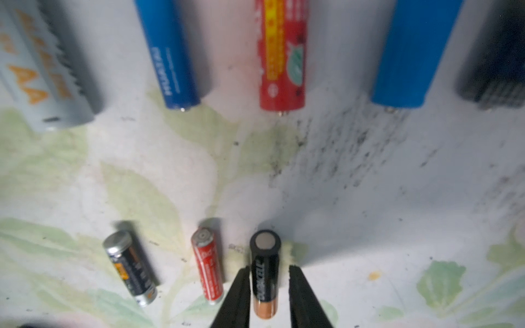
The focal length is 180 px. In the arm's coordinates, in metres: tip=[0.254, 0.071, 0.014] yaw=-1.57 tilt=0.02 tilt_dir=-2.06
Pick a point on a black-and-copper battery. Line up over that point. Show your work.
Black-and-copper battery: at (264, 250)
Spot straight below the gripper: (265, 274)
Error right in the image ≈ -0.001 m
Error up in the image ≈ 0.024 m
Image right, in the arm's axes = (cos(yaw), sin(yaw)) = (cos(-1.57), sin(-1.57)) = (0.001, -1.000)
Image up, in the arm's axes = (-sin(yaw), cos(yaw)) = (1.000, 0.001)
Move = error right × image right + error up × image up = -0.001 × (0.001, -1.000) + 0.024 × (1.000, 0.001) = (0.024, 0.001) m
Goal = tip + move = (0.254, 0.071) + (0.024, 0.001) = (0.278, 0.072) m
Length of the move = √(0.024² + 0.001²) = 0.024 m
Lined up before the move (within 0.02 m)? 0.024 ≥ 0.02, so no
